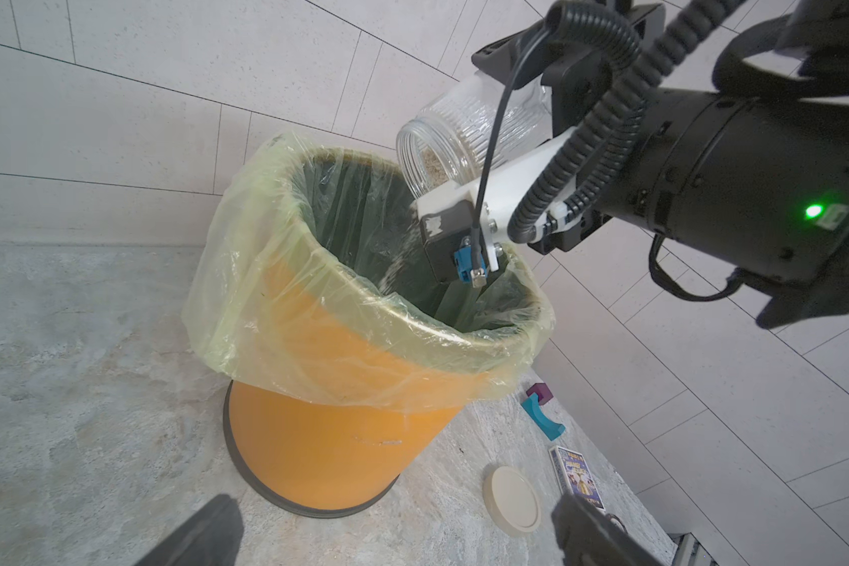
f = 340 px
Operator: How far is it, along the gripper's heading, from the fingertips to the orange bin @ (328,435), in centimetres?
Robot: 12.7 centimetres
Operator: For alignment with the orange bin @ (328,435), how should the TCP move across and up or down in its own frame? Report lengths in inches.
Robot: Left 2.2 inches, down 4.2 inches
